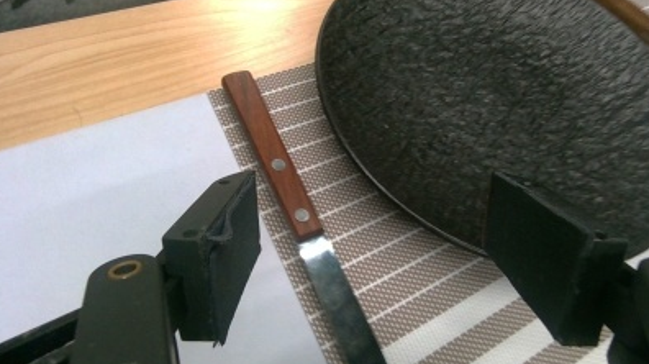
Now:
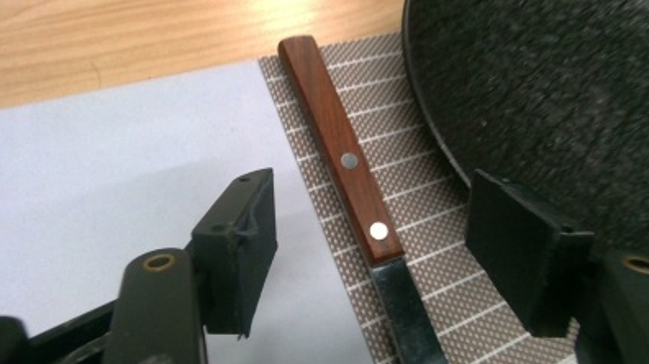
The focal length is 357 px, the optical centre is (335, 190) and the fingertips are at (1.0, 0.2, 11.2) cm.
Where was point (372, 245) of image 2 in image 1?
[298, 226]
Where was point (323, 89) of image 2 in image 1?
[258, 111]
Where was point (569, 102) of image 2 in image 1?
[461, 103]
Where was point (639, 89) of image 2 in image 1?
[520, 88]
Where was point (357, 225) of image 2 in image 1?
[286, 212]
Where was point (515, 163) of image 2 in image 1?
[412, 154]
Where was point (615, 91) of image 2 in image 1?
[499, 91]
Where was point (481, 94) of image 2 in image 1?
[385, 104]
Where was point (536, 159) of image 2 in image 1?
[431, 151]
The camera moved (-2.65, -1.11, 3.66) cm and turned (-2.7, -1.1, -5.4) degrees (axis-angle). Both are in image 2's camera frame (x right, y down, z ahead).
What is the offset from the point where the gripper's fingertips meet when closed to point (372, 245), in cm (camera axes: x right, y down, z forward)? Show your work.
In image 1: (298, 226)
Lens distortion: small
With the camera's turn undone = (298, 226) rotated by (2.7, 1.1, 5.4) degrees = (303, 206)
Disparity in x = 303 − 372 = -69 px
Pixels from centre = 303 − 335 = -32 px
Depth = (focal length × move right − pixels from centre × move ahead) ÷ disparity = (357 × (-2.65) − (-32) × 3.66) ÷ (-69) = (-946.05 − (-117.12)) ÷ (-69) = -828.93 ÷ (-69) = 12.0 cm
Right of the camera = (x − centre x) × depth ÷ focal length = (372 − 335) × 12.0 ÷ 357 = 1.2 cm
Down from the camera = (y − centre y) × depth ÷ focal length = (245 − 190) × 12.0 ÷ 357 = 1.8 cm
From the fingertips = (right, down, depth) − fingertips = (1.2, 1.8, 12.0) − (1.0, 0.2, 11.2) = (0.2, 1.6, 0.8) cm
Between the fingers? no
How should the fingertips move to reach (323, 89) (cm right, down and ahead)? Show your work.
In image 1: (258, 111)
Lens distortion: small
With the camera's turn undone = (258, 111) rotated by (2.7, 1.1, 5.4) degrees = (273, 87)
Disparity in x = 273 − 323 = -50 px
Pixels from centre = 273 − 335 = -62 px
Depth = (focal length × move right − pixels from centre × move ahead) ÷ disparity = (357 × (-2.65) − (-62) × 3.66) ÷ (-50) = (-946.05 − (-226.92)) ÷ (-50) = -719.13 ÷ (-50) = 14.4 cm
Right of the camera = (x − centre x) × depth ÷ focal length = (323 − 335) × 14.4 ÷ 357 = -0.5 cm
Down from the camera = (y − centre y) × depth ÷ focal length = (89 − 190) × 14.4 ÷ 357 = -4.1 cm
From the fingertips = (right, down, depth) − fingertips = (-0.5, -4.1, 14.4) − (1.0, 0.2, 11.2) = (-1.5, -4.3, 3.2) cm
Between the fingers? no
